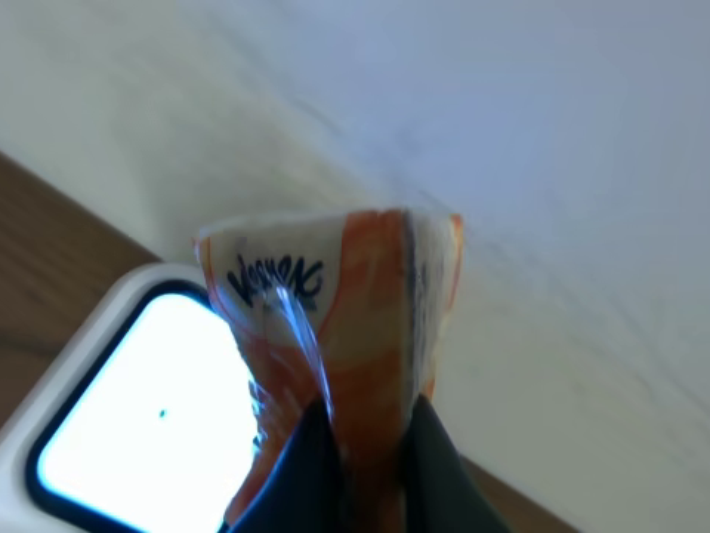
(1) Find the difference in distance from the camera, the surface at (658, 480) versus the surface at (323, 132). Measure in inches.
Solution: 4.3 in
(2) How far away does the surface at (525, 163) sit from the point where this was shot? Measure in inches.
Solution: 7.4 in
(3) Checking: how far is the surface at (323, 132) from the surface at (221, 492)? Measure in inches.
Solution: 5.7 in
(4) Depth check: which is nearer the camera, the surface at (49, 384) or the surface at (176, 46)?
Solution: the surface at (49, 384)
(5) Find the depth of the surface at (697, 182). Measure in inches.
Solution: 7.1 in
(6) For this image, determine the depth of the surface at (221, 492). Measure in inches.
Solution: 6.8 in
